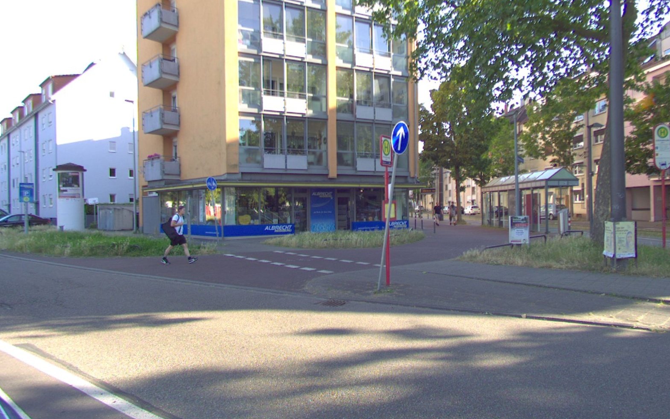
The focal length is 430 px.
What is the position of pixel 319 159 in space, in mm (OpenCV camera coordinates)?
(-789, -2561, 22659)

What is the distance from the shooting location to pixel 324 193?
23367mm

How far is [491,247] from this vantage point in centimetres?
1570

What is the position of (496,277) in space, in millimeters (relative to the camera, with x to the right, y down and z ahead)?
(3623, 1490, 9549)

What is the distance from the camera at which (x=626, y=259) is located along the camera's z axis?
33.4 ft

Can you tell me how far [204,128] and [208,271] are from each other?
1260 centimetres

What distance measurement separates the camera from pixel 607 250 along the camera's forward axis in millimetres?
10652

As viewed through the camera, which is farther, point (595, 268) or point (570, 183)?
point (570, 183)

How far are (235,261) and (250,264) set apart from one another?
34.0 inches

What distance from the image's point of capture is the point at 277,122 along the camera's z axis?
2227 cm

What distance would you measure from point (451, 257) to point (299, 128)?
12253 mm

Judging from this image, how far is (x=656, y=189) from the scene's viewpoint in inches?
1328

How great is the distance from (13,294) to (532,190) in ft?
68.9

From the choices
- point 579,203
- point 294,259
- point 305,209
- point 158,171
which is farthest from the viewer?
point 579,203

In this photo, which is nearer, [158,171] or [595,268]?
[595,268]

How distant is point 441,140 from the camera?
30.8 m

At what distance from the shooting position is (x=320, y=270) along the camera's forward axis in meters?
11.5

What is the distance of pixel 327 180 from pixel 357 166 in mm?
1862

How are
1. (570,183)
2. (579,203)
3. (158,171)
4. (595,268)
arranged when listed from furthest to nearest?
1. (579,203)
2. (158,171)
3. (570,183)
4. (595,268)

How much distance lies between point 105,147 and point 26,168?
14817 millimetres

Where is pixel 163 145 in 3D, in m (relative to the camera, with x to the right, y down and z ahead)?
(-10.39, -3.78, 25.94)

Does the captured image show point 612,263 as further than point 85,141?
No

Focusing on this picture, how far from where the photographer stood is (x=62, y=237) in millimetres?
20161
